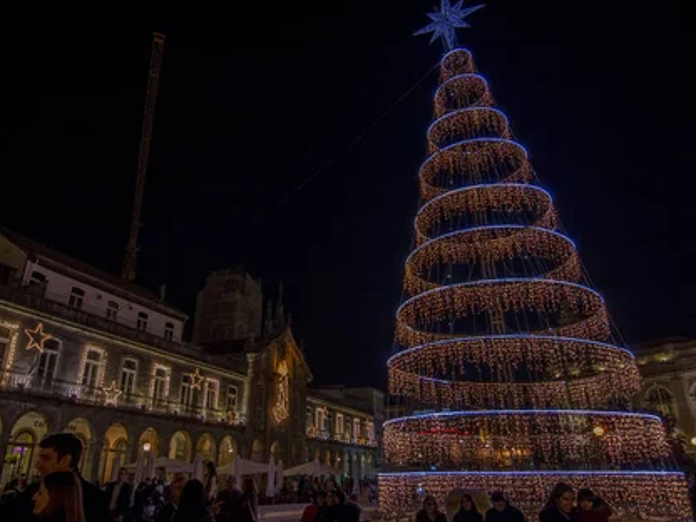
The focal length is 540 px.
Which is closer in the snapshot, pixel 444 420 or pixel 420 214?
pixel 444 420

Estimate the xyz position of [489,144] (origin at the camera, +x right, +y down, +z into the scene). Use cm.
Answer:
(508, -420, 1943)

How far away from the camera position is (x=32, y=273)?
91.8 feet

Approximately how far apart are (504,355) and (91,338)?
22.5 metres

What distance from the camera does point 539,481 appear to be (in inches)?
531

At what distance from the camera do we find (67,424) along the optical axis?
87.4ft

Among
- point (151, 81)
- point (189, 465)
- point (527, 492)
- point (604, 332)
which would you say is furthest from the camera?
point (151, 81)

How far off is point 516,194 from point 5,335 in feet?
76.6

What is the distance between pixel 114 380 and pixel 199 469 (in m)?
8.31

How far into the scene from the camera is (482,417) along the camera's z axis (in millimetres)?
14451

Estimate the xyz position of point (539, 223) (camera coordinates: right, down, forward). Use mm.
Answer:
(6520, -1296, 18548)

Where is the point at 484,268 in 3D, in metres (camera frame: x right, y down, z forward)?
(4.76, 0.25, 19.03)

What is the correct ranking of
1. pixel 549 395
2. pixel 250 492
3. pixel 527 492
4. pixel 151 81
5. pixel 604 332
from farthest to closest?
1. pixel 151 81
2. pixel 549 395
3. pixel 604 332
4. pixel 527 492
5. pixel 250 492

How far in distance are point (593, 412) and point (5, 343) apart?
24.7 metres

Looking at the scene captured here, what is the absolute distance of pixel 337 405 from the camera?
5527 cm

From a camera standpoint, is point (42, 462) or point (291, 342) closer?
point (42, 462)

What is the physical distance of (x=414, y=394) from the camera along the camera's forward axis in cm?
1894

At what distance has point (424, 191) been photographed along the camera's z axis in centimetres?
2006

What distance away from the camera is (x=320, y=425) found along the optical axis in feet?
169

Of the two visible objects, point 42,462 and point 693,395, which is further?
point 693,395

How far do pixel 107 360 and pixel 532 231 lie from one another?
23602 mm

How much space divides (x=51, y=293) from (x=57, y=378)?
513 cm

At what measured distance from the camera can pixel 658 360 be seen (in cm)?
6250
